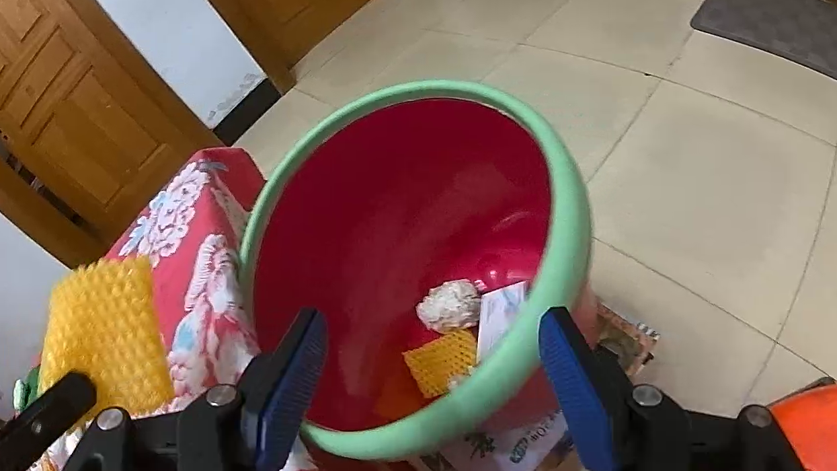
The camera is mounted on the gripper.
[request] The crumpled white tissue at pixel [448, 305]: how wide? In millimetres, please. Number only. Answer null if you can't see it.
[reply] 72
